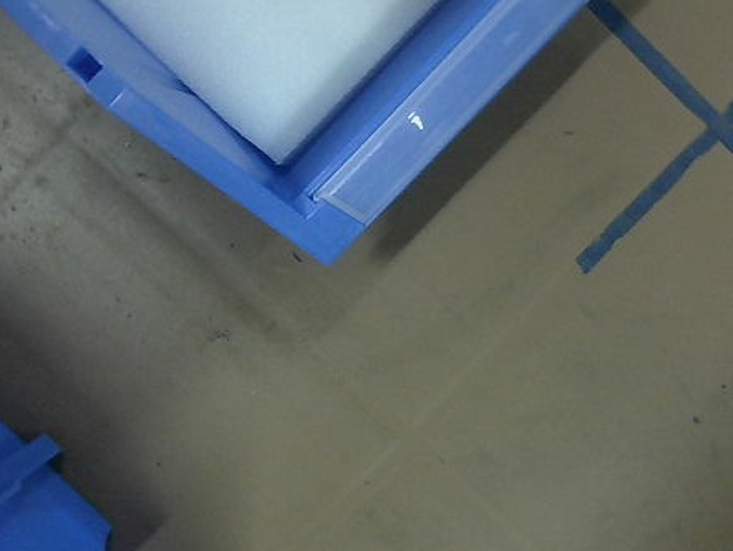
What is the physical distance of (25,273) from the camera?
1.423ft

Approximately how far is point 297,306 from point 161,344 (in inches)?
3.11

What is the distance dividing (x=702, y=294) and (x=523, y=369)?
4.20 inches

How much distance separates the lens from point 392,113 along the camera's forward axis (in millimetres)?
350

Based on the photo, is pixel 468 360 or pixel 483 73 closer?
pixel 483 73

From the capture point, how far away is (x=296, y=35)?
0.380 meters

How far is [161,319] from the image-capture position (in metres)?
0.432

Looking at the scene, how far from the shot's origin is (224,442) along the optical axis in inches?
17.27

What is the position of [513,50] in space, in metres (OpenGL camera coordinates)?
(0.067, 0.103, -0.350)

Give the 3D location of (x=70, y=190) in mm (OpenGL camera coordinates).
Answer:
(-159, 46, -427)

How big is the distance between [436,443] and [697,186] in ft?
0.660

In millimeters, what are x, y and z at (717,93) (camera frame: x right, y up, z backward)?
(186, 97, -398)

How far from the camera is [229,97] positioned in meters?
0.384

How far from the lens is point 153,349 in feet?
1.426

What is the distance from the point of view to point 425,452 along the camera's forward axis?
1.417 feet

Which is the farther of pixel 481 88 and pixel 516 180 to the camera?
pixel 516 180

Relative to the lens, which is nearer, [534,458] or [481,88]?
[481,88]

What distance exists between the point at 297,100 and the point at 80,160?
12.8cm

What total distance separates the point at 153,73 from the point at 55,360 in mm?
186

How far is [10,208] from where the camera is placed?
43.0 centimetres

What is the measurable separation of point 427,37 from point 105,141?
18.2cm
